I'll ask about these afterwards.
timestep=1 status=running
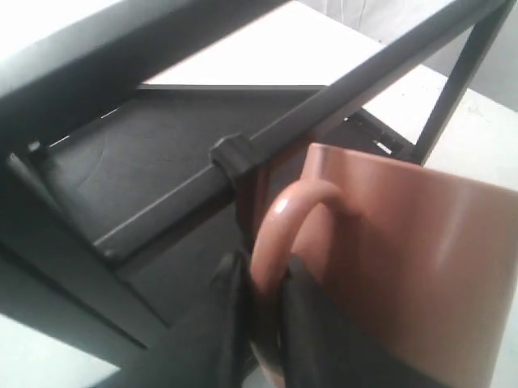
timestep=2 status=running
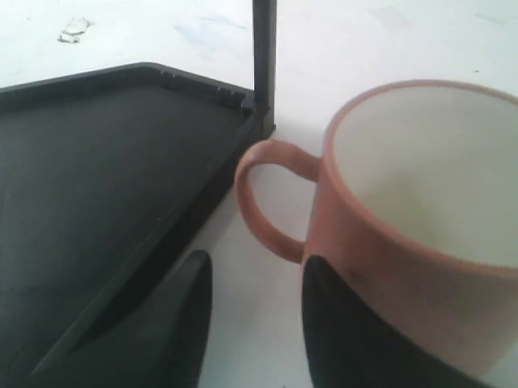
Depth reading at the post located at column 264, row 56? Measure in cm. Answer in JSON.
{"value_cm": 22.5}
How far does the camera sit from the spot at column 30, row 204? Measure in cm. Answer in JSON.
{"value_cm": 21.1}
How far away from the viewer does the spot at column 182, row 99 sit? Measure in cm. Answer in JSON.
{"value_cm": 27.7}
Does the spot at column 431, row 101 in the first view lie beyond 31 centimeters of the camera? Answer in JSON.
{"value": true}
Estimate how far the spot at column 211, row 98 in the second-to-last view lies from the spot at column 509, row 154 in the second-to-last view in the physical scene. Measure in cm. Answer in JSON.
{"value_cm": 41.2}
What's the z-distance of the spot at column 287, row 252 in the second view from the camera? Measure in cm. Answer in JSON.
{"value_cm": 17.4}
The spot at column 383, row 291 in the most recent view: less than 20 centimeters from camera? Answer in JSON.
{"value": true}
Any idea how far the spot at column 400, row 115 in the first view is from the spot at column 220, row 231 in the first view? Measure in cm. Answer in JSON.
{"value_cm": 39.0}
